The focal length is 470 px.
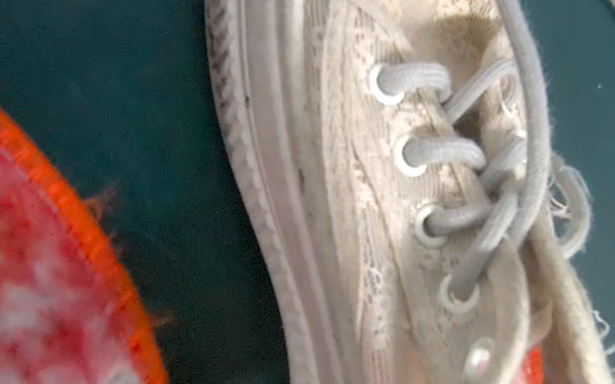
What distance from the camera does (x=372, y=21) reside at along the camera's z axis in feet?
0.391

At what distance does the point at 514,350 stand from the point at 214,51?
0.104 meters

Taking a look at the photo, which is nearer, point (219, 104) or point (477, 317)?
point (477, 317)

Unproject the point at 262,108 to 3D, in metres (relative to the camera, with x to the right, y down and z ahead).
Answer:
(-0.009, -0.017, 0.115)

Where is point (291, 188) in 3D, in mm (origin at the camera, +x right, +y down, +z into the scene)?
(-3, 0, 109)

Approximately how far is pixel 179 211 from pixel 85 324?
35 millimetres

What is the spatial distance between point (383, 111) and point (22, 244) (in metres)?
0.084

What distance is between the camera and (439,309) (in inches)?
3.85

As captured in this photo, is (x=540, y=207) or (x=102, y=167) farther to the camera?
(x=102, y=167)

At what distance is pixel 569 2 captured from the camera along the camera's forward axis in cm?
22.5

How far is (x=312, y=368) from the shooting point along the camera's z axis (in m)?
0.104

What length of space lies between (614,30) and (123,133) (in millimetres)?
250

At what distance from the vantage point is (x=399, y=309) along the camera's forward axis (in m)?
0.098

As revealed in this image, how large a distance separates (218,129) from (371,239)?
2.41 inches

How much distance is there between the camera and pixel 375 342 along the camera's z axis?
0.307 feet

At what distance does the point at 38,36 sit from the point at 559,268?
13.1cm

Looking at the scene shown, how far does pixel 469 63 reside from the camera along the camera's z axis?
13.1 centimetres

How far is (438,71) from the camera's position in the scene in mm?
123

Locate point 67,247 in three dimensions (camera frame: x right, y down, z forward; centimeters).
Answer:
(-5.3, 1.3, 11.9)

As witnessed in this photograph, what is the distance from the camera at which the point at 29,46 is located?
0.126 metres

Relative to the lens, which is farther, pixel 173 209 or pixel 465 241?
pixel 173 209
